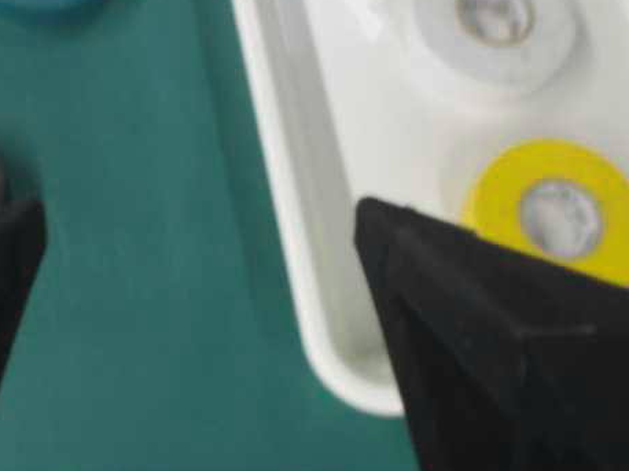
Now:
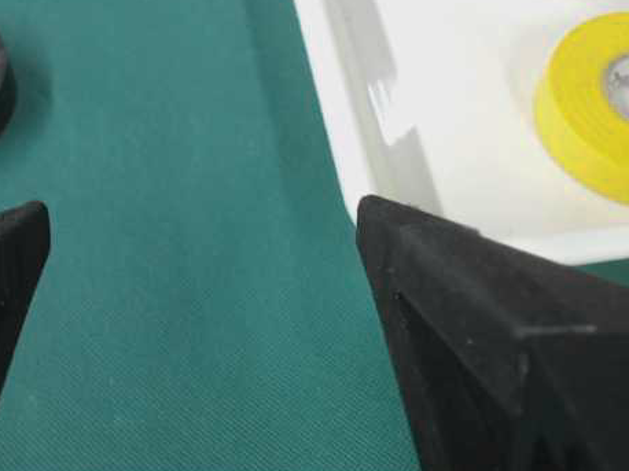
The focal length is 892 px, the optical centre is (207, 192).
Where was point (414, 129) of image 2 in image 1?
hidden
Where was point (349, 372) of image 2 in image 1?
[303, 467]
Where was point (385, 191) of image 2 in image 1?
[335, 305]
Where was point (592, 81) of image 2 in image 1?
[510, 210]
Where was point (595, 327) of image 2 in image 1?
on the gripper
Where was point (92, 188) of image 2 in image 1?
[85, 298]
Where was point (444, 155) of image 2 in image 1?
hidden
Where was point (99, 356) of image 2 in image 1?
[100, 456]
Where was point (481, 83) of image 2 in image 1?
[418, 193]
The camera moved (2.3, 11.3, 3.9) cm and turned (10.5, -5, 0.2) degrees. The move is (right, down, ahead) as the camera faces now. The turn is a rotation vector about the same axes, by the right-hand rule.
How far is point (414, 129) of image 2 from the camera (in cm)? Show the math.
In image 1: hidden, so can't triangulate
Depth by eye: about 32.9 cm
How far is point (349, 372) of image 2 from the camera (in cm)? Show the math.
In image 1: (303, 467)
Lens distortion: small
With the camera's turn undone = (303, 467) rotated by (-10.5, 5, -0.2) degrees = (395, 664)
Disparity in y = 664 - 372 = 292 px
Pixels from centre = 664 - 192 = 472 px
Depth = (focal length * move down - pixels from centre * move ahead) / disparity = (892 * 11.3 - 472 * 3.9) / 292 = (10079.6 - 1840.8) / 292 = 8238.8 / 292 = 28.2 cm
